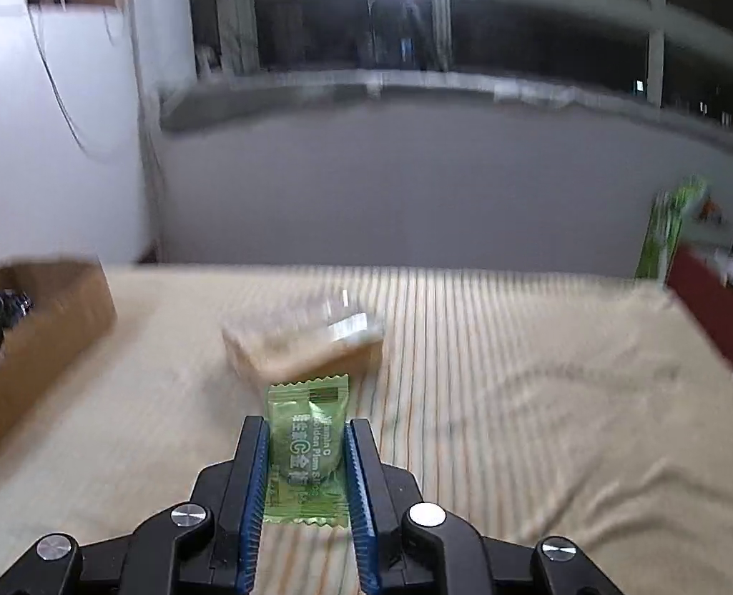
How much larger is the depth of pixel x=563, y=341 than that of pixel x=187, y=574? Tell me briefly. Pixel x=563, y=341 is more remote from the camera than pixel x=187, y=574 by 303 millimetres.
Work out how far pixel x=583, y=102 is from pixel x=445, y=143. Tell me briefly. The real-world distance between pixel x=583, y=102 and pixel x=445, y=143 is approximately 296 millimetres.
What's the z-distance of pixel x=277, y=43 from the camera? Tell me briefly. The camera sees pixel x=277, y=43 at a depth of 1350 millimetres.
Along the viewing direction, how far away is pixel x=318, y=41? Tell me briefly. From the lens, pixel x=318, y=41 is about 1342 millimetres away.
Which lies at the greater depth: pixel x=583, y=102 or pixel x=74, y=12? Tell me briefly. Comparing how far pixel x=583, y=102 and pixel x=74, y=12 are from the camera, the farther is pixel x=583, y=102.
